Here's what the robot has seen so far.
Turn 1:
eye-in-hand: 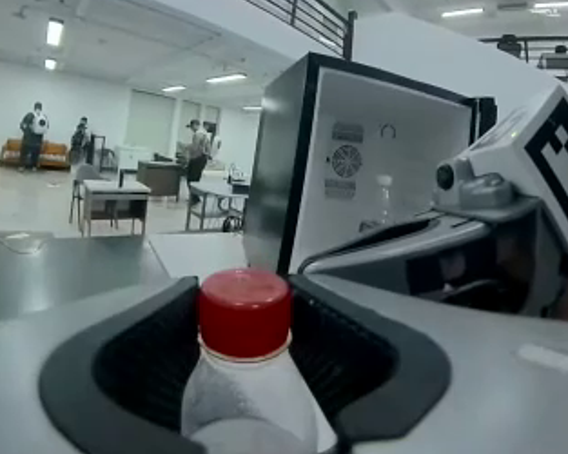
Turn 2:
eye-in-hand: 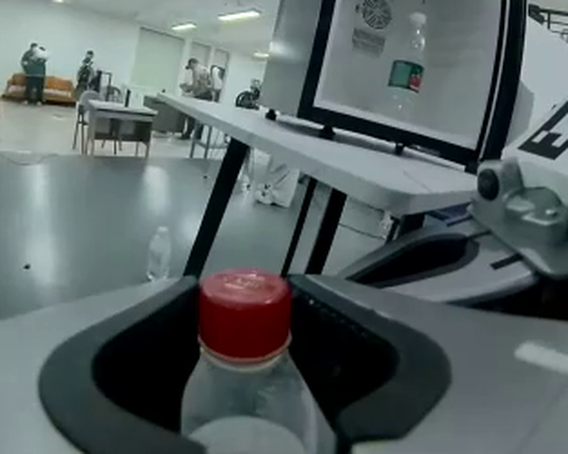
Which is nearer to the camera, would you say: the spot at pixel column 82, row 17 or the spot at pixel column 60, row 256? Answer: The spot at pixel column 60, row 256
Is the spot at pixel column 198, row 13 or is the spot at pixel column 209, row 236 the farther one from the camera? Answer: The spot at pixel column 198, row 13
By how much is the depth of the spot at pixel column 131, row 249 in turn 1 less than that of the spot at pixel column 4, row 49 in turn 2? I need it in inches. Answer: 34.0 in
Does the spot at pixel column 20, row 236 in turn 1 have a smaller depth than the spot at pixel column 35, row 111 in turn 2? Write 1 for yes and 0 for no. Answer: 1
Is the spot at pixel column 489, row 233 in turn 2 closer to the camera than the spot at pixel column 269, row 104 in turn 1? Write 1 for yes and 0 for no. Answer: 1
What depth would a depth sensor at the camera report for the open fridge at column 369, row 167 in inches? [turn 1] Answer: 28.3 in
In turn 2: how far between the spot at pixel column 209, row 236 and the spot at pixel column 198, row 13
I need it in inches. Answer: 220.6 in
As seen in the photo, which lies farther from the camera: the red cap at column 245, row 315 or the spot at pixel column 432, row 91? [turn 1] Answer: The spot at pixel column 432, row 91
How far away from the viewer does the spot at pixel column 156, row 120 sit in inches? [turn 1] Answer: 226.9 in
